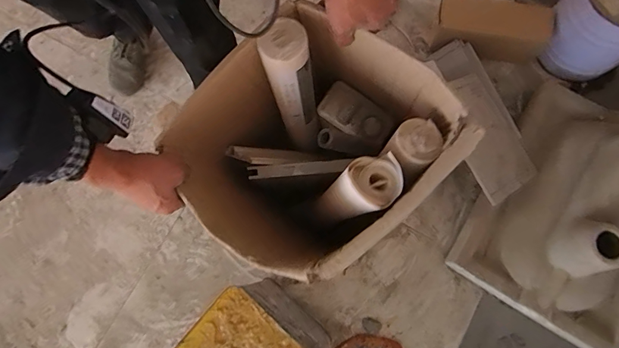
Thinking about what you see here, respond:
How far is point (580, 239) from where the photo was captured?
789mm

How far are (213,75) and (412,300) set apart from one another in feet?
2.379

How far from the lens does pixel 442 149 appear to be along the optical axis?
0.522 m

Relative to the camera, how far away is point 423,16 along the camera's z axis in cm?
111.3

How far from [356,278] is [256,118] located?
49.8cm

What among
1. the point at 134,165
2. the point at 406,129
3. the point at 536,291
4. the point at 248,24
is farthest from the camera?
the point at 248,24

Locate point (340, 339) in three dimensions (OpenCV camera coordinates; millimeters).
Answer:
(77, 400, 952)

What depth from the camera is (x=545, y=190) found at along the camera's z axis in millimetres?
883

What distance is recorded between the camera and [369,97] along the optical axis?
0.753 m

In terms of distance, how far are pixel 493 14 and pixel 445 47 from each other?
0.232 m

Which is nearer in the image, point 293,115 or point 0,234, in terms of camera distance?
point 293,115

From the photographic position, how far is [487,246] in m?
0.941

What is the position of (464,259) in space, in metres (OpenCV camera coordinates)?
(0.378, 0.207, 0.936)

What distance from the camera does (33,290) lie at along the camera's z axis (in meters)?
1.022

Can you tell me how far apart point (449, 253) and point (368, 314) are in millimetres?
255

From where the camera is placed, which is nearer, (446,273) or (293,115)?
(293,115)

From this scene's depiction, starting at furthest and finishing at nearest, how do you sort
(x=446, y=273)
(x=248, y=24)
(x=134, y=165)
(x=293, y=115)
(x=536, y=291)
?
(x=248, y=24) → (x=446, y=273) → (x=536, y=291) → (x=293, y=115) → (x=134, y=165)

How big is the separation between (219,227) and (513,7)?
42.13 inches

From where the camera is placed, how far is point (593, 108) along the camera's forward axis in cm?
94.9

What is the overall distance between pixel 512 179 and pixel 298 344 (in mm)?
592

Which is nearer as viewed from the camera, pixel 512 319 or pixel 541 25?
pixel 512 319

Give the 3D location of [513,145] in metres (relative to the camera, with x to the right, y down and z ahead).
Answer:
(0.495, -0.070, 0.918)

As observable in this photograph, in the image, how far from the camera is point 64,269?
1.033 m
